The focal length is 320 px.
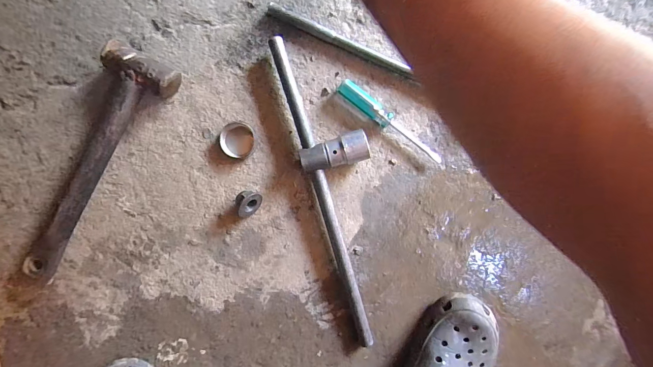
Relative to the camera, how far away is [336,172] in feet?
1.548

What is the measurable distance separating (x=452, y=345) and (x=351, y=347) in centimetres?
14.7

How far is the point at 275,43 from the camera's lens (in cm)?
43.2

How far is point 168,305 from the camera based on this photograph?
1.550ft

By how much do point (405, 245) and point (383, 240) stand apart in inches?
1.42

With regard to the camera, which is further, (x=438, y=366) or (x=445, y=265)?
(x=445, y=265)

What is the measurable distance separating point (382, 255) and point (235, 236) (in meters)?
0.223

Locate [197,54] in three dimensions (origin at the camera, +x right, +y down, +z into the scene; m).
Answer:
(-0.183, -0.183, 0.452)

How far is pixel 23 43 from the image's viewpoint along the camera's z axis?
17.11 inches

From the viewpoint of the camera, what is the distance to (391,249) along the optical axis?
484 mm

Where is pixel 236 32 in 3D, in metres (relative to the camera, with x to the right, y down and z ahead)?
(-0.128, -0.214, 0.451)

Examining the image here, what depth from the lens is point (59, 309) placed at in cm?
46.2

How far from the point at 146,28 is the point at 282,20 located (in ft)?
0.619

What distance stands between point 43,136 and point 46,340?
0.966ft

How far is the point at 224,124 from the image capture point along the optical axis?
46.0 cm

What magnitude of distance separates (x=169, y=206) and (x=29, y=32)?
298mm

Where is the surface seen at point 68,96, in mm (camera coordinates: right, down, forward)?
(-361, -121, 446)

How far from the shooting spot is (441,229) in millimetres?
486

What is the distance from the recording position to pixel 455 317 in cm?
44.5
